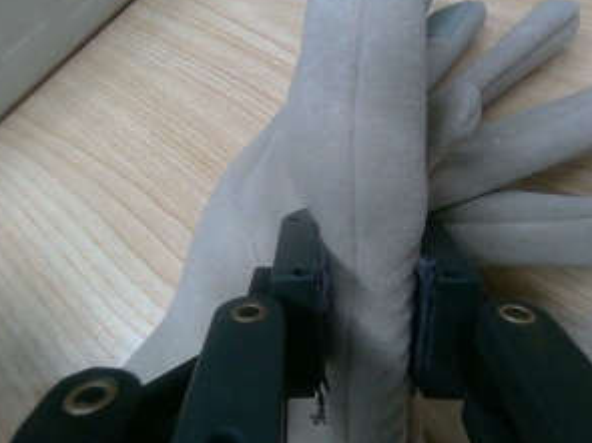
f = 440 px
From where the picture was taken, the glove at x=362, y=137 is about 8 centimetres away.
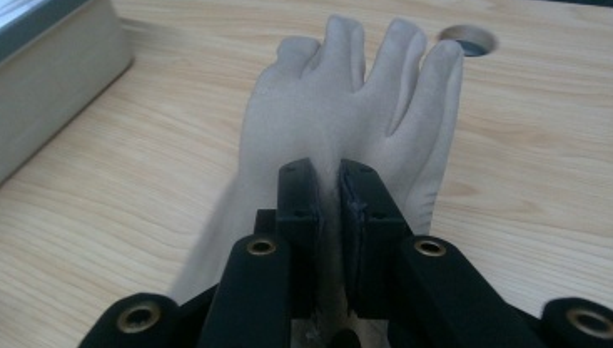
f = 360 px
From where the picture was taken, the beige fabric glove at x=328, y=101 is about 14 centimetres away.
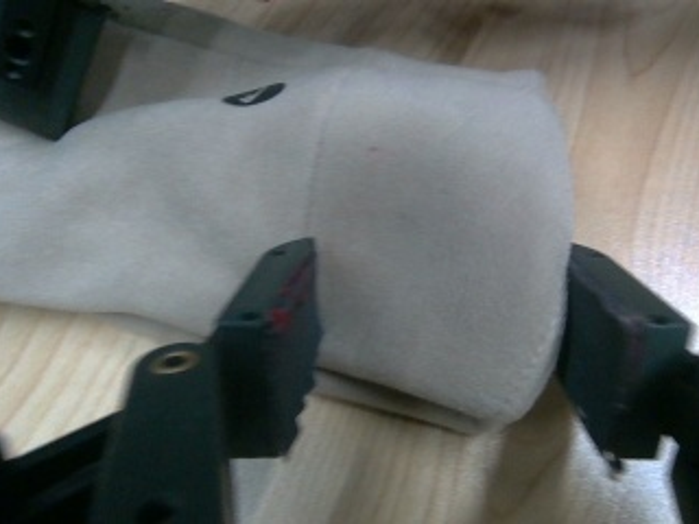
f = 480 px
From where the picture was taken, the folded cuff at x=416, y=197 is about 9 centimetres away.
